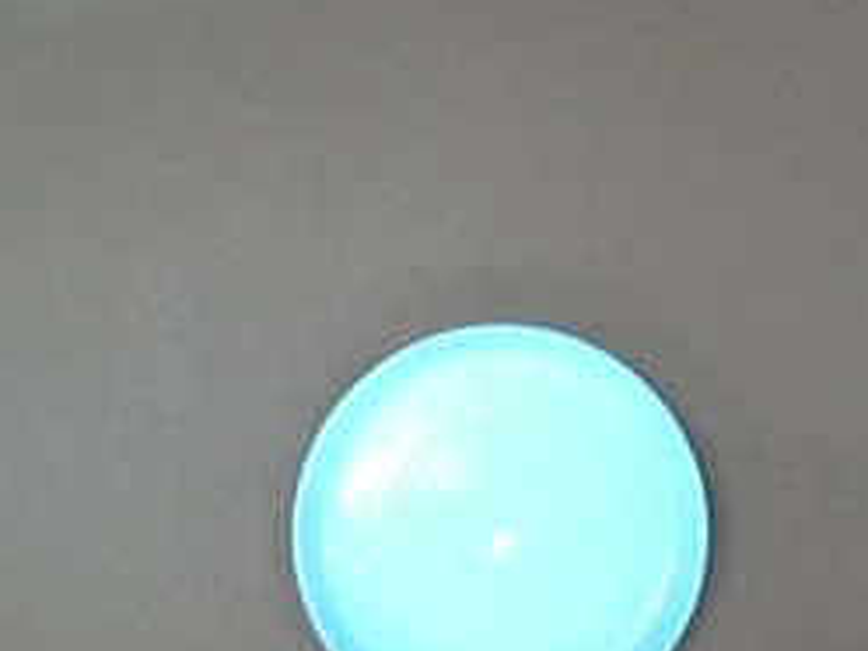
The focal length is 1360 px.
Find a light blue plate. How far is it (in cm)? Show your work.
Position in the image: (498, 509)
Edge pixels: (295, 533), (708, 533)
Size in pixels = 708 - 295 = 413 px
Actual size ≈ 18.6 cm
Distance = focal length × actual size / size in pixels = 1360 × 18.6 / 413 = 61.2 cm
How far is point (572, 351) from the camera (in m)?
0.608
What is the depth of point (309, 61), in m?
0.629
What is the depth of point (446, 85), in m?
0.627
